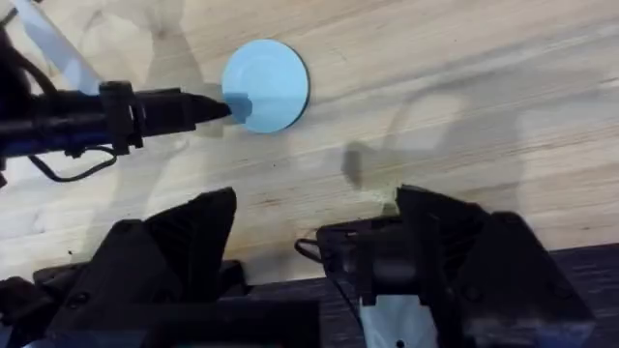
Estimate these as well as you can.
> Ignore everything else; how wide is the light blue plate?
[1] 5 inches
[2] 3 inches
[1] 5 inches
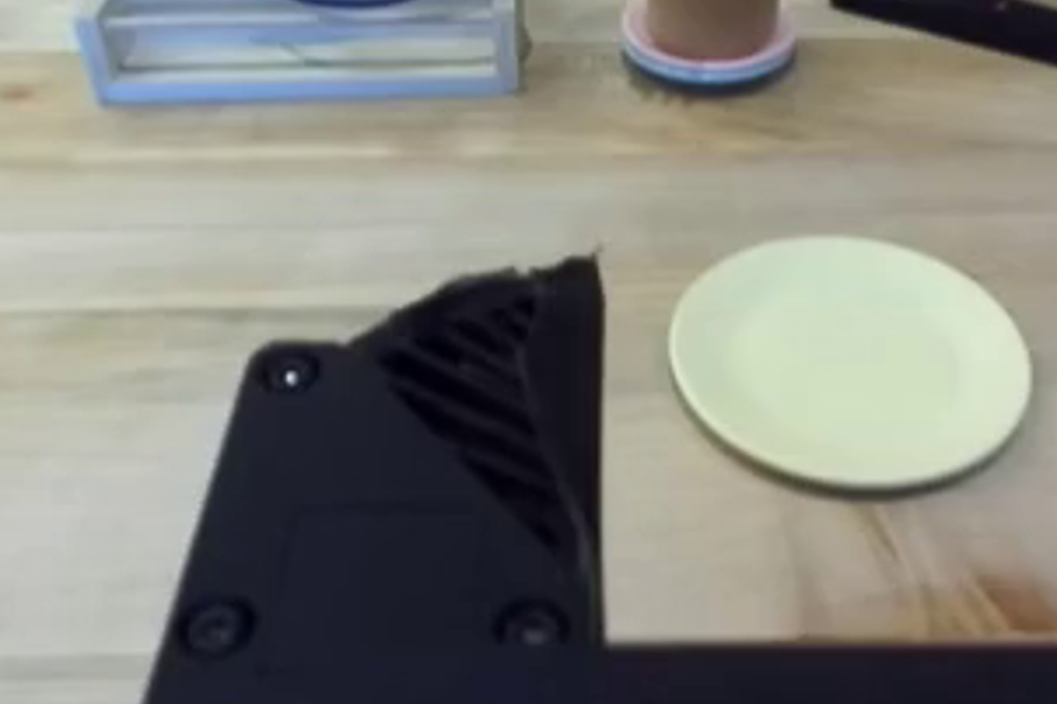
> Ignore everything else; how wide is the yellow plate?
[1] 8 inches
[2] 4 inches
[2] 4 inches
